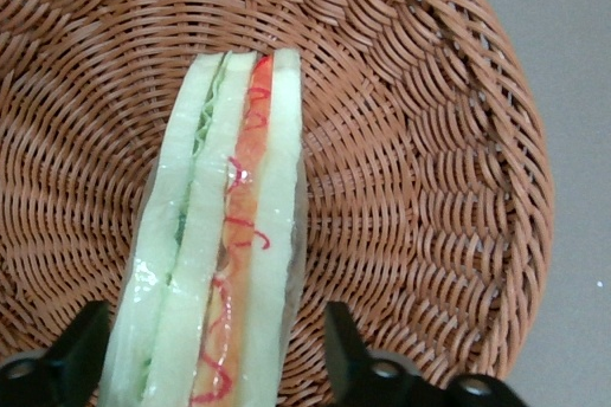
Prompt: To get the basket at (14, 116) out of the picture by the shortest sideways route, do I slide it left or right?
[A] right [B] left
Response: B

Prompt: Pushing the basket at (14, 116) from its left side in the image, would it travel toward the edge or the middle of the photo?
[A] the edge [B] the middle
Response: B

